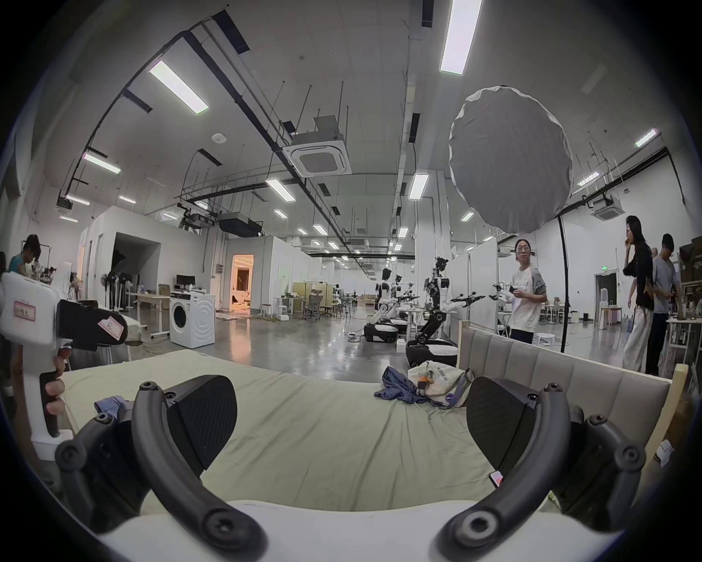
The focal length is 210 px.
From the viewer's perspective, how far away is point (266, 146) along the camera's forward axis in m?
4.897

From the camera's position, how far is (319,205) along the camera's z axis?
6.542 meters

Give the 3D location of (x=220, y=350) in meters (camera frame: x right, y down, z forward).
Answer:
(-2.038, 1.076, 2.734)

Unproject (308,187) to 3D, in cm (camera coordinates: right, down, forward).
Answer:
(-125.8, -276.6, 568.3)

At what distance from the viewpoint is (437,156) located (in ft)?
17.146

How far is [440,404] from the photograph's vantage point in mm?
809

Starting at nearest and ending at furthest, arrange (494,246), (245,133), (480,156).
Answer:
(480,156)
(494,246)
(245,133)

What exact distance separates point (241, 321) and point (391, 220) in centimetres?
609.8

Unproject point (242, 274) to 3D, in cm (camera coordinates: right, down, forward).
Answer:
(-426.4, -25.7, 746.1)

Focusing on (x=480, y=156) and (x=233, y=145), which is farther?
(x=233, y=145)

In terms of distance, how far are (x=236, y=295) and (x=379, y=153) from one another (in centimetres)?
712.0

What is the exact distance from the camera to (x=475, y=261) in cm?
297.2

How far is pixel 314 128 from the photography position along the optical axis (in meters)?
4.551

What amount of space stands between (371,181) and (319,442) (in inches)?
301.08

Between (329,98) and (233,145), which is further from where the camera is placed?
(233,145)

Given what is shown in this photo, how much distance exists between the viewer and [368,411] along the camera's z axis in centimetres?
80.7

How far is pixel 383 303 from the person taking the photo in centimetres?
434.8

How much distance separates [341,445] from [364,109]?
18.741ft

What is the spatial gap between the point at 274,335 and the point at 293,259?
14.123ft

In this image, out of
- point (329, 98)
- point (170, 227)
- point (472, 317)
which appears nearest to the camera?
point (472, 317)

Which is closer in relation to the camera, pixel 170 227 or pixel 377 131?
pixel 377 131

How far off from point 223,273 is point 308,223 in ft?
12.995

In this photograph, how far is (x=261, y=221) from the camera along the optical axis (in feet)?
25.007
